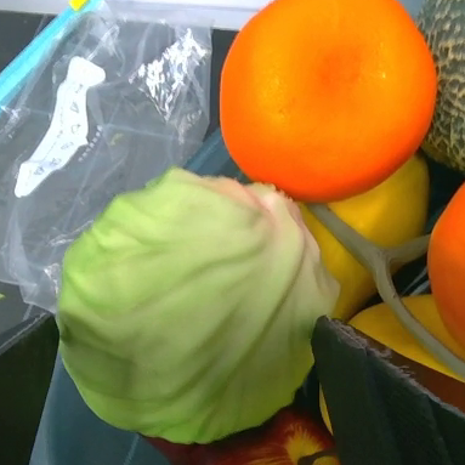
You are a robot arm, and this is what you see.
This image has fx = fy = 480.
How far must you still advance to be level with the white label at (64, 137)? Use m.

Approximately 0.189 m.

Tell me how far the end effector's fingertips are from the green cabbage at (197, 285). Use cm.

My estimate: 2.1 cm.

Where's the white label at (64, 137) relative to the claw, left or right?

Left, judging by the image.

